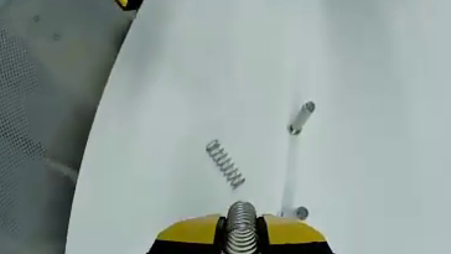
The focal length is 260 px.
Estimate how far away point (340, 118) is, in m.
0.290
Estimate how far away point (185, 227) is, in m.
0.096
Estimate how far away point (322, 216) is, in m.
0.241
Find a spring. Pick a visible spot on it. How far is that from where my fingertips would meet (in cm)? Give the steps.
Where the fingertips would meet: pixel (243, 223), depth ≈ 12.5 cm
Spring: pixel (218, 154), depth ≈ 26.6 cm
Forward = object depth − fingertip depth = 26.6 − 12.5 = 14.1 cm
Right of the fingertips ≈ -2.2 cm
Down from the fingertips ≈ -1.0 cm
Total distance = √(forward² + right² + down²) = √(14.1² + (-2.2)² + (-1.0)²) = 14.3 cm
